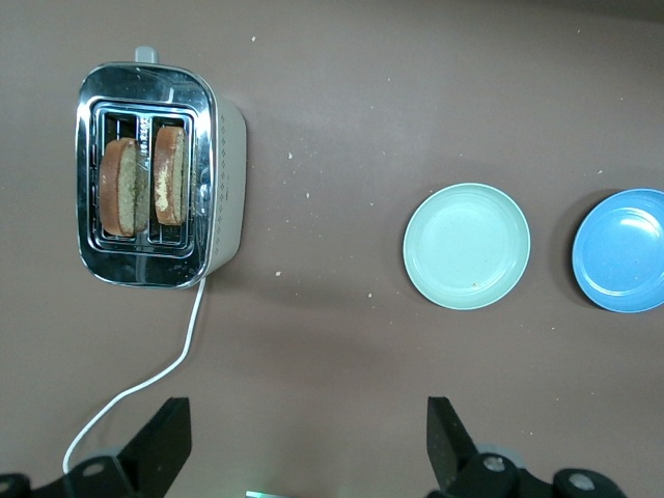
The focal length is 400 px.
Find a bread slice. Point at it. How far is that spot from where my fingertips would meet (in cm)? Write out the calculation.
Where the fingertips would meet: pixel (310, 405), depth ≈ 16.4 cm
Bread slice: pixel (171, 156), depth ≈ 39.8 cm
Ahead = object depth - fingertip depth = 39.8 - 16.4 = 23.4 cm
Right of the fingertips ≈ -15.3 cm
Down from the fingertips ≈ -15.9 cm
Distance = √(ahead² + right² + down²) = √(23.4² + (-15.3)² + (-15.9)²) = 32.2 cm
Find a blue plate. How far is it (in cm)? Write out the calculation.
Position in the image: (618, 243)
Opposite edges: (618, 193), (618, 311)
Apparent size = 311 - 193 = 118 px
Actual size ≈ 18.7 cm
Depth = focal length · actual size / apparent size = 400 · 18.7 / 118 = 63.4 cm
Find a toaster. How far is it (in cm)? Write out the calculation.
Position in the image: (128, 99)
Opposite edges: (160, 64), (160, 286)
Apparent size = 286 - 64 = 222 px
Actual size ≈ 24.2 cm
Depth = focal length · actual size / apparent size = 400 · 24.2 / 222 = 43.6 cm
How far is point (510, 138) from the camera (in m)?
0.615
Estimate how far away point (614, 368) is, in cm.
67.3
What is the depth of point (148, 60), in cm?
46.9
